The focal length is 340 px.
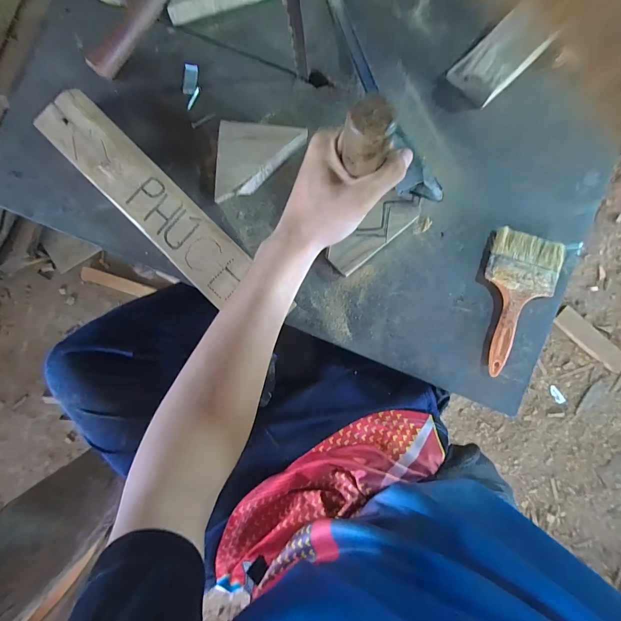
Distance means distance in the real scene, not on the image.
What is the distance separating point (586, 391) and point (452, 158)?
4.045 feet

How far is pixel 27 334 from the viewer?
45.87 inches

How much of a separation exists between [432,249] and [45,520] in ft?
3.04

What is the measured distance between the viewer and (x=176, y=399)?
0.930ft

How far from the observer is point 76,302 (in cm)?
118.3

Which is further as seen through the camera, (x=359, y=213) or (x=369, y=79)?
(x=369, y=79)

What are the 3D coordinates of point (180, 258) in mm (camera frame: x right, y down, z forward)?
(-163, -66, 426)

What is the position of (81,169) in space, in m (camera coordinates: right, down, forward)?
(-0.284, -0.176, 0.422)

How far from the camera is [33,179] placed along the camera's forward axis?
457mm

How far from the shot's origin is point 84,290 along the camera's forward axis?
3.913 ft

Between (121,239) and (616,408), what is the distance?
1620 millimetres

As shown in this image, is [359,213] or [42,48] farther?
[42,48]

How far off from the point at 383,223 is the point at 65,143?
0.41m

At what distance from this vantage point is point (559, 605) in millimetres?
207

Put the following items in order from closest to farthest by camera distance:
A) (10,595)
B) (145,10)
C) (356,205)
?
(356,205) < (145,10) < (10,595)

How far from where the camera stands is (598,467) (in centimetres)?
121.3

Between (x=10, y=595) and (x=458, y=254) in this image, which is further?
(x=10, y=595)

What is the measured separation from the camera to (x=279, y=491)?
0.42 meters

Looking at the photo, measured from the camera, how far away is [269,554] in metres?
0.40

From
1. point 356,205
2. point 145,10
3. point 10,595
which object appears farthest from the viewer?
point 10,595

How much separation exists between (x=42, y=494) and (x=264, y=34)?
994 mm

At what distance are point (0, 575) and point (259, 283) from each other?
31.80 inches

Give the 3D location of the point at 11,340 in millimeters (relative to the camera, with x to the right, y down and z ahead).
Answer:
(-1011, 101, 1148)
